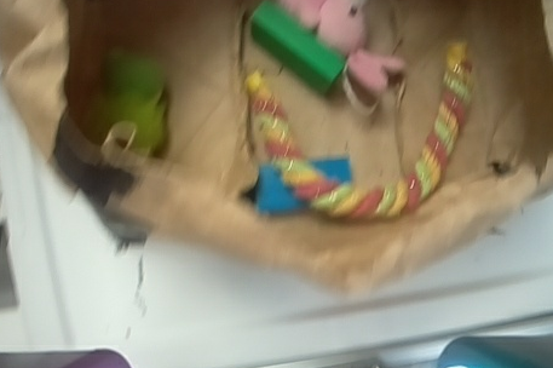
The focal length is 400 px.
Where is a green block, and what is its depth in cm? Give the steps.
Position in the image: (275, 29)
Opposite edges: (254, 13), (336, 79)
Apparent size = √((336 - 254)² + (79 - 13)²) = 105 px
Actual size ≈ 6.9 cm
Distance from the camera = focal length × actual size / apparent size = 400 × 6.9 / 105 = 26.3 cm
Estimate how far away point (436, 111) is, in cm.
28.5
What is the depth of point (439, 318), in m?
0.274
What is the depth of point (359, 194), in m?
0.253
